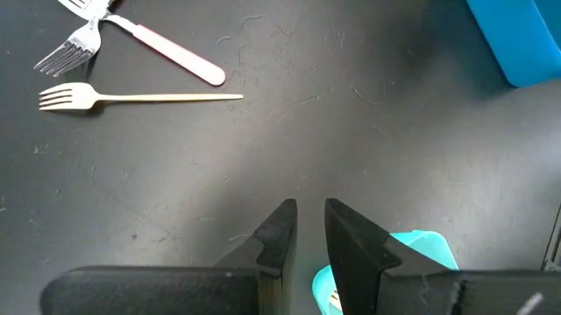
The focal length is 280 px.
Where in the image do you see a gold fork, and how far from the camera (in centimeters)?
(131, 99), 27.4 centimeters

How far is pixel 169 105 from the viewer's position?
0.28 m

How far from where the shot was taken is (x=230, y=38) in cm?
30.6

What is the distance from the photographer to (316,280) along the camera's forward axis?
0.28 meters

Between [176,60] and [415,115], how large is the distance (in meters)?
0.28

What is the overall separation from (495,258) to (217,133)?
361 millimetres

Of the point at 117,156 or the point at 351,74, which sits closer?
the point at 117,156

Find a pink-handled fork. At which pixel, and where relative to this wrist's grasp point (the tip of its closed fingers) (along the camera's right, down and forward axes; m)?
[180,55], offset (-0.114, -0.125, 0.176)

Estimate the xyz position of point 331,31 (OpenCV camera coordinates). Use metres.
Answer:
(0.058, -0.153, 0.335)

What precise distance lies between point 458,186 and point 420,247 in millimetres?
119

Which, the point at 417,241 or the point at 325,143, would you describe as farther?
the point at 325,143

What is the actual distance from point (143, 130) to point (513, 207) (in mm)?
445

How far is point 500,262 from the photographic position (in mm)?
342

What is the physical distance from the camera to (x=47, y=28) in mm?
269

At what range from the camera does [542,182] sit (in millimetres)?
373

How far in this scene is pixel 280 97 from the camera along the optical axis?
0.31 m

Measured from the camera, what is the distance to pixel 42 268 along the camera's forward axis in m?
0.24

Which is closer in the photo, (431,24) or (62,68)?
(62,68)

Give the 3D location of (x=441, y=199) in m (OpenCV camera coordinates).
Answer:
(0.188, 0.047, 0.335)
